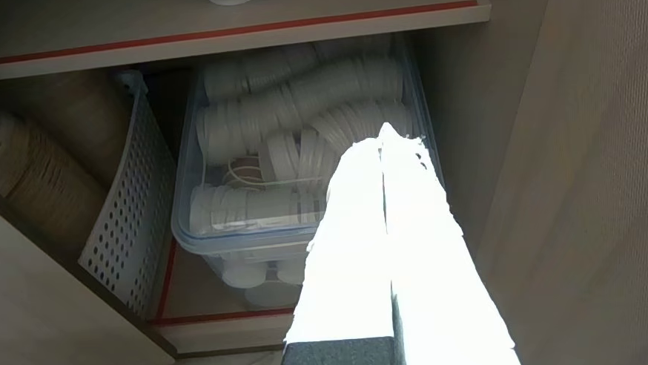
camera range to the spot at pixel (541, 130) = 0.305 meters.
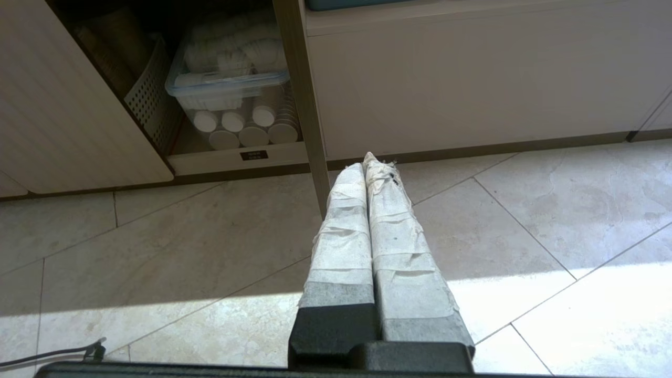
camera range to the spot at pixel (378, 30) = 0.627 meters.
